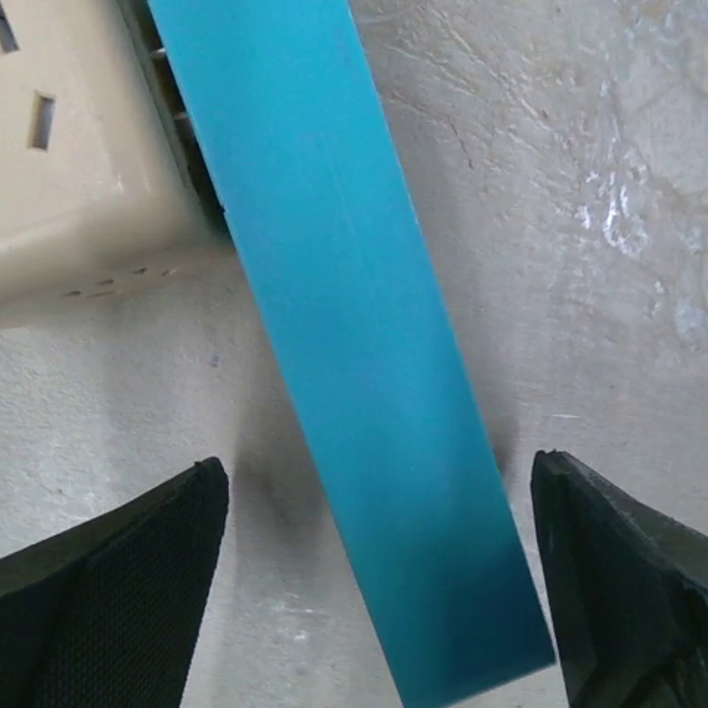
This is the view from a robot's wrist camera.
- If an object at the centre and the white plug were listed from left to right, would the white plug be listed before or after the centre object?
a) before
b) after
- a
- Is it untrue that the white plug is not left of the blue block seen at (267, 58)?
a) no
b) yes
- b
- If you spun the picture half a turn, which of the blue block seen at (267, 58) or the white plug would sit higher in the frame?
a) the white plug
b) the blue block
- a
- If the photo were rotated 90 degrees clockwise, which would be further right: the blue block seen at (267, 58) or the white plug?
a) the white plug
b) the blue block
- b
